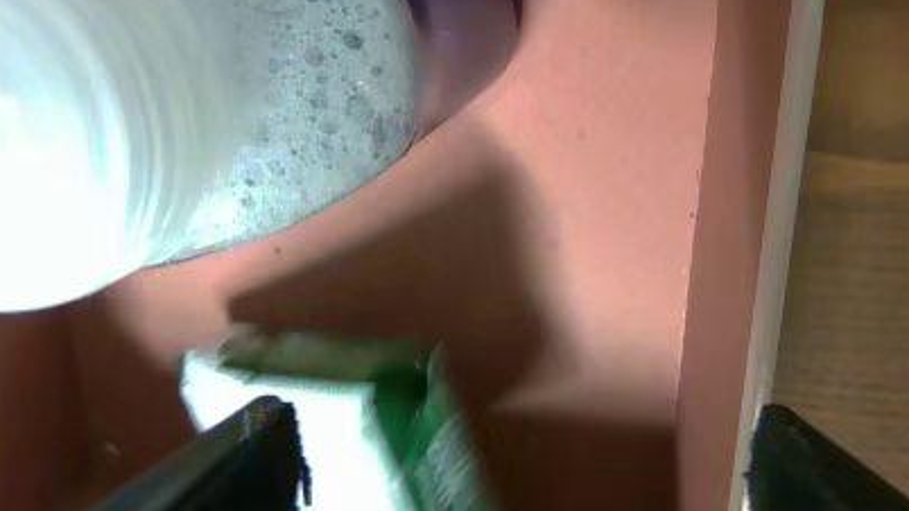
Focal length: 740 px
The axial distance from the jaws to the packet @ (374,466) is 6.4 centimeters.
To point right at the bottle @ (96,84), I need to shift 4.1 centimeters left and 5.1 centimeters up.
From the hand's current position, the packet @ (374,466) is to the left.
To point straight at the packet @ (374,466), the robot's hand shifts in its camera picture down.
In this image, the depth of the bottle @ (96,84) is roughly 7.1 centimeters.
